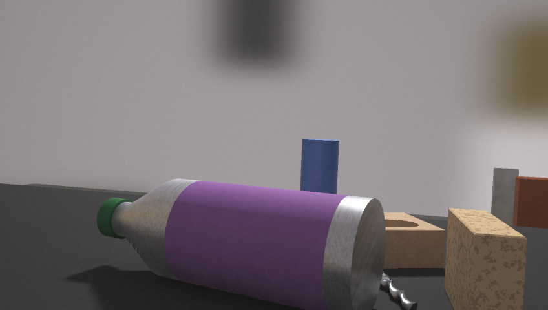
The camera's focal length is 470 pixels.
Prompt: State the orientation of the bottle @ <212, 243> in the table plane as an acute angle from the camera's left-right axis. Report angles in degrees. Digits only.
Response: 28

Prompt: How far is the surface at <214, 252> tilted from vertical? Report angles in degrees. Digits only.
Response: 2

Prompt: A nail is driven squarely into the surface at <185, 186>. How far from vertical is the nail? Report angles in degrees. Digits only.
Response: 21

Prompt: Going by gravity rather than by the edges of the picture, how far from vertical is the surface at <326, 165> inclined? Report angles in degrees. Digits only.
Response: 0

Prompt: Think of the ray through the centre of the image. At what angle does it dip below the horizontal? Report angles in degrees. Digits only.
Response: 3

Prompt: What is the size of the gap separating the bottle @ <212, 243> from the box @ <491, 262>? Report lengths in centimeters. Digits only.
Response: 4.2

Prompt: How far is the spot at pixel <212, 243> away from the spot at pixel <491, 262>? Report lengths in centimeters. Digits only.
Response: 15.2

